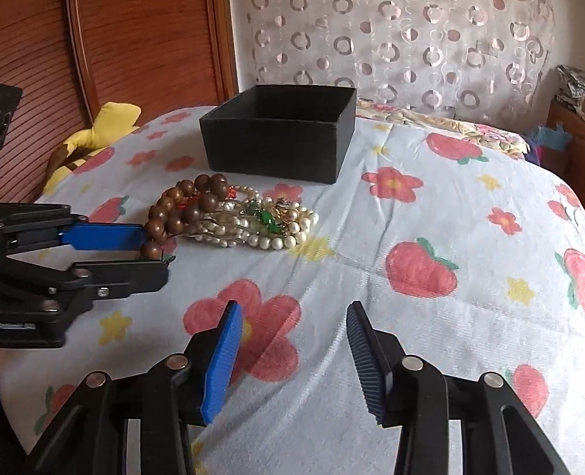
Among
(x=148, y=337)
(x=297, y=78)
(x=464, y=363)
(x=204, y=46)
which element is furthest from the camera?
(x=297, y=78)

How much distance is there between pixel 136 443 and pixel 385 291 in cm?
16.0

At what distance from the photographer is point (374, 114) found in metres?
1.14

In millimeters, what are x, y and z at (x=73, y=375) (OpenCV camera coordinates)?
(-133, 83, 117)

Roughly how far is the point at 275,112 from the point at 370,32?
1827 mm

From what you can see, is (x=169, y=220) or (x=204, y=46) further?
(x=204, y=46)

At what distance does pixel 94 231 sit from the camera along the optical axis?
148mm

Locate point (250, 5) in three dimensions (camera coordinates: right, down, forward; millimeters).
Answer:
(-328, -1810, 1631)

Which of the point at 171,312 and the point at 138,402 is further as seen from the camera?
the point at 171,312

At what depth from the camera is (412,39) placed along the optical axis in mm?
1435

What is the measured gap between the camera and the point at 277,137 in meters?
0.22

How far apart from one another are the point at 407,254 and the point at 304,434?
12.6 cm

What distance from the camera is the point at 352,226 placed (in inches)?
7.85

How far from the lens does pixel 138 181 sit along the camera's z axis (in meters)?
0.28

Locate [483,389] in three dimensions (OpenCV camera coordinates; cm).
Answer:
(5.7, 4.5, 6.1)

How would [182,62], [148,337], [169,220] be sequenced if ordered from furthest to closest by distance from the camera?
[182,62] → [169,220] → [148,337]

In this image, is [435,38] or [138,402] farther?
[435,38]

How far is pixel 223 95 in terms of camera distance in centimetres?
129.0

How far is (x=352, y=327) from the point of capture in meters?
0.11

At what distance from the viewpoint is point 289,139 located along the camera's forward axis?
0.22 m

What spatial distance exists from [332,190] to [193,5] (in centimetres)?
125.0

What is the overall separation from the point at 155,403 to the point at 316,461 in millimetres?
77

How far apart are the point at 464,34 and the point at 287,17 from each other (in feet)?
4.19
